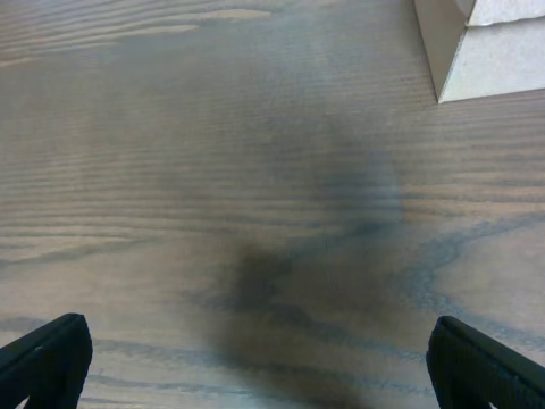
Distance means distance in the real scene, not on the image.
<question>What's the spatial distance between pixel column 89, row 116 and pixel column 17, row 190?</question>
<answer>Straight line: 7.8 centimeters.</answer>
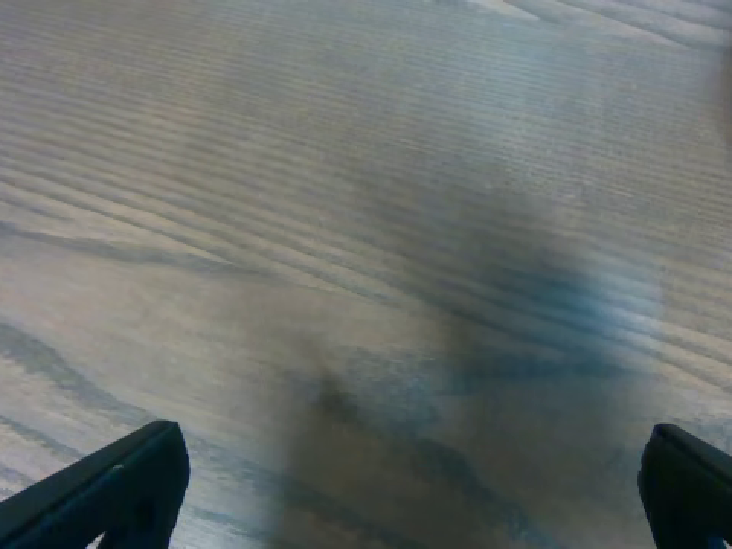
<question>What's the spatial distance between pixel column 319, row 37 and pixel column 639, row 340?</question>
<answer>Straight line: 21.4 centimeters.</answer>
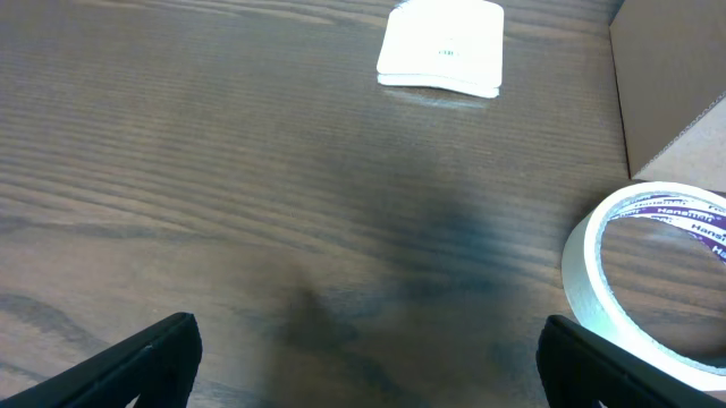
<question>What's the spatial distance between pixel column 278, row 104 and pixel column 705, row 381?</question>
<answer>Straight line: 24.8 centimeters.</answer>
